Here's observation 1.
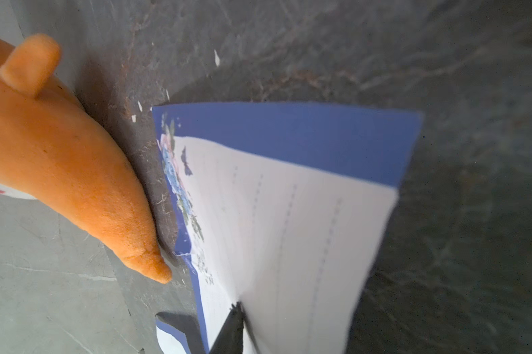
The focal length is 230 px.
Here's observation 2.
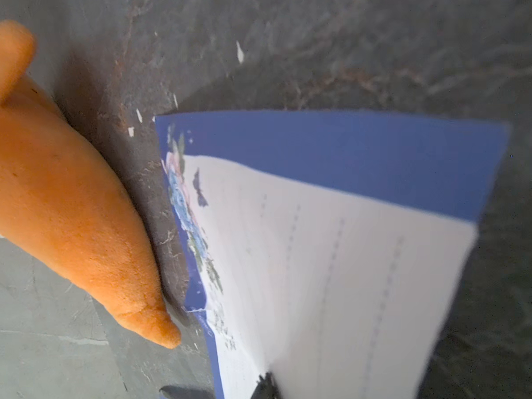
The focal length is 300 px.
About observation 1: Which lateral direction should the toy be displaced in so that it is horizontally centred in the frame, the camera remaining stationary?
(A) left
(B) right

B

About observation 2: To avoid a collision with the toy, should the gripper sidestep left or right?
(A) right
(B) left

A

